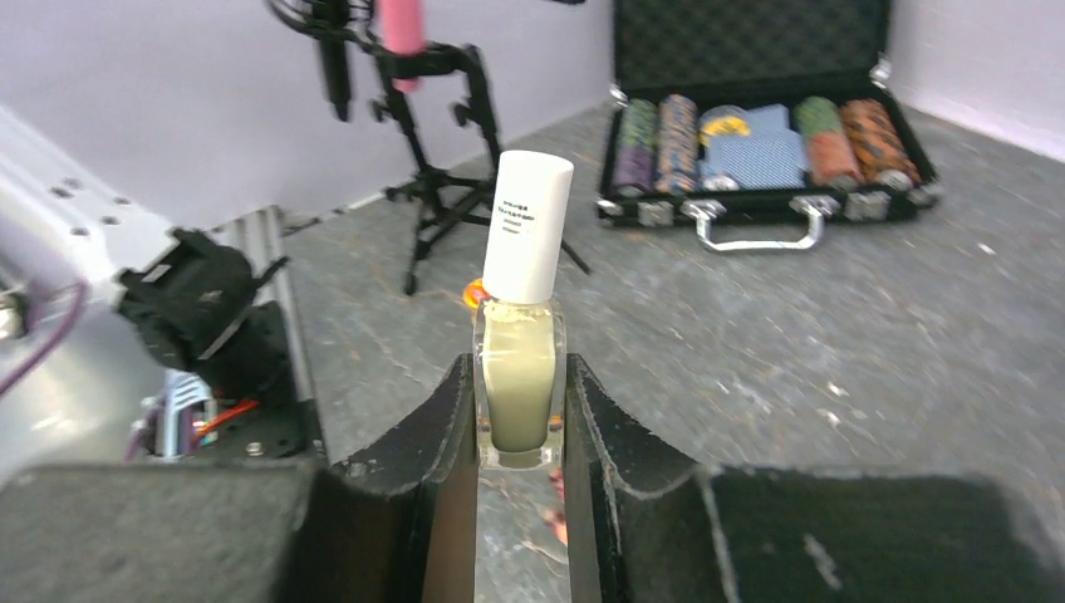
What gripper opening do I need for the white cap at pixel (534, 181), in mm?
15 millimeters
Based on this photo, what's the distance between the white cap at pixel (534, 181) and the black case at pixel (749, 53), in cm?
63.7 centimeters
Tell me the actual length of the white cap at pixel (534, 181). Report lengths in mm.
32 millimeters
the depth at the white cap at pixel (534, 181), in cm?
10.8 centimeters
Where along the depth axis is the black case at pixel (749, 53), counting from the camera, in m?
0.627 meters
